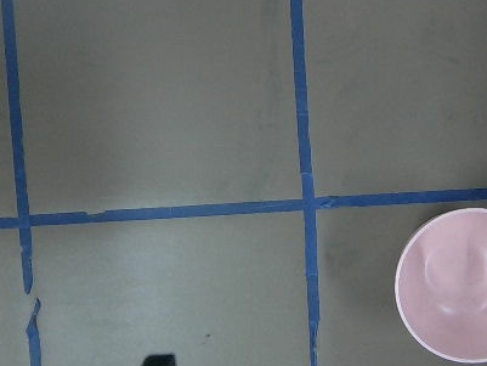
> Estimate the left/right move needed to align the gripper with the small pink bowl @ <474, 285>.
13.0 cm right.
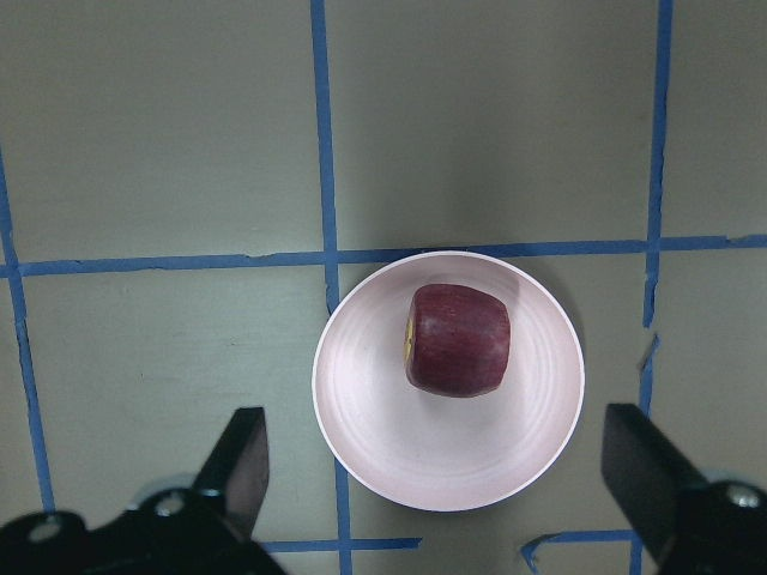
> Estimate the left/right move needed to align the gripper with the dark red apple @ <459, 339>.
2.5 cm right.
